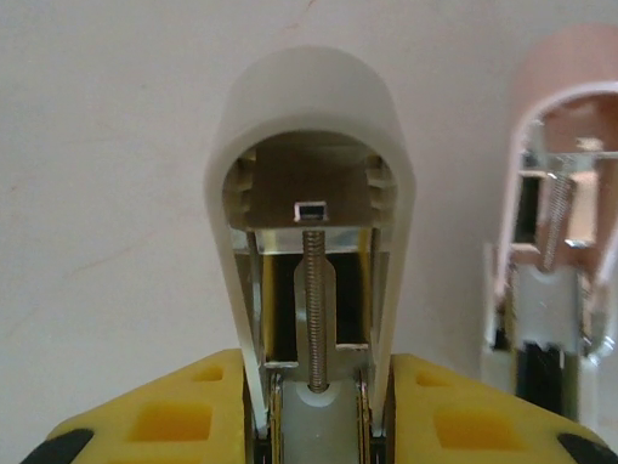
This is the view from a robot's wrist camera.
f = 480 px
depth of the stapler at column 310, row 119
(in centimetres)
5.4 cm, roughly.
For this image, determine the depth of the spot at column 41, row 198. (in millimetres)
Roughly 183 mm.
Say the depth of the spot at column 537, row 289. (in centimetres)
I'd estimate 10.9 cm.
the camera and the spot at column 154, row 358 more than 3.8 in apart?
yes
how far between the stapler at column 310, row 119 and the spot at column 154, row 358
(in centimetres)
Close to 13.6 cm.
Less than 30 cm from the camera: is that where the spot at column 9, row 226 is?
yes
